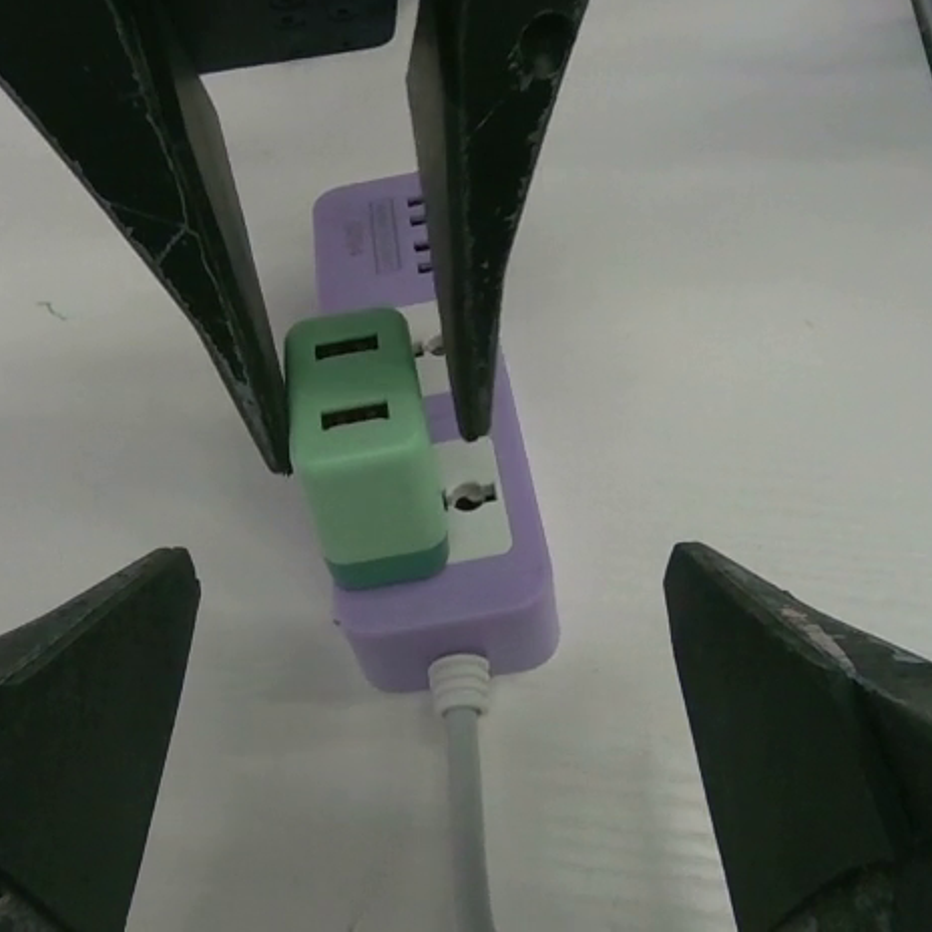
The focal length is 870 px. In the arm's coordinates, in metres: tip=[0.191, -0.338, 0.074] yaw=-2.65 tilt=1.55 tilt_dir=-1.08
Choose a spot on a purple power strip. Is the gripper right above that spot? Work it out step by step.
Purple power strip: pixel (469, 611)
Spot straight below the gripper: (476, 683)
Gap right in the image ~ 0.001 m
Gap up in the image ~ 0.010 m
Image right, in the arm's axes = (cos(yaw), sin(yaw)) = (cos(-2.65), sin(-2.65)) = (-0.882, -0.472)
Image up, in the arm's axes = (-sin(yaw), cos(yaw)) = (0.472, -0.882)
Move = gap right * image right + gap up * image up = 0.001 * (-0.882, -0.472) + 0.010 * (0.472, -0.882) = (0.004, -0.009) m
Target = tip + move = (0.191, -0.338) + (0.004, -0.009) = (0.195, -0.347) m
Length of the move = sqrt(0.004**2 + (-0.009)**2) = 0.010 m
Lined up (within 0.02 m)? 0.010 < 0.02, so yes
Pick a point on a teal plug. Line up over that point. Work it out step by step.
Teal plug: pixel (362, 450)
Spot straight below the gripper: (476, 683)
Gap right in the image ~ -0.012 m
Gap up in the image ~ 0.020 m
Image right, in the arm's axes = (cos(yaw), sin(yaw)) = (cos(-2.65), sin(-2.65)) = (-0.882, -0.472)
Image up, in the arm's axes = (-sin(yaw), cos(yaw)) = (0.472, -0.882)
Move = gap right * image right + gap up * image up = -0.012 * (-0.882, -0.472) + 0.020 * (0.472, -0.882) = (0.020, -0.012) m
Target = tip + move = (0.191, -0.338) + (0.020, -0.012) = (0.211, -0.350) m
Length of the move = sqrt(0.020**2 + (-0.012)**2) = 0.023 m
Lined up to begin with (within 0.02 m)? 0.023 >= 0.02, so no
